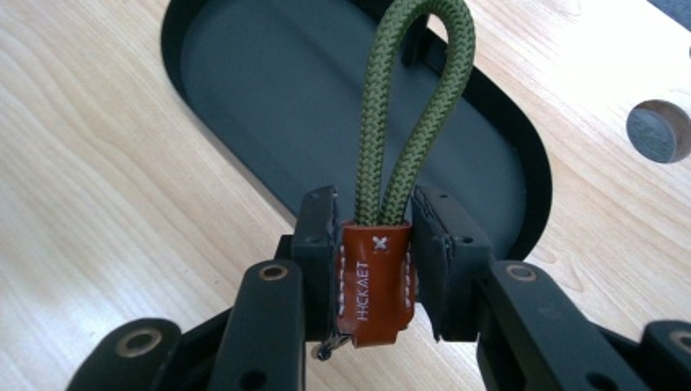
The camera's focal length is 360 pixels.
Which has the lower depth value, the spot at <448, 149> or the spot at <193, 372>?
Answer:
The spot at <193, 372>.
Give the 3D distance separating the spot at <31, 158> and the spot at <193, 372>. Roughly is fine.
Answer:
29 cm.
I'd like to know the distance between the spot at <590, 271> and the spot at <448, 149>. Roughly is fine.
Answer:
13 cm.
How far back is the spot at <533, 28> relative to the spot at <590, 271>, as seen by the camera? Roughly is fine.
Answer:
4 cm.
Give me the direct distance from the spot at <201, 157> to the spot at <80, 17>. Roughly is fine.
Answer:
16 cm.
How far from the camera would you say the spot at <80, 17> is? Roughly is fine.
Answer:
28 cm.
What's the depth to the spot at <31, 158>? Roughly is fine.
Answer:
26 cm.
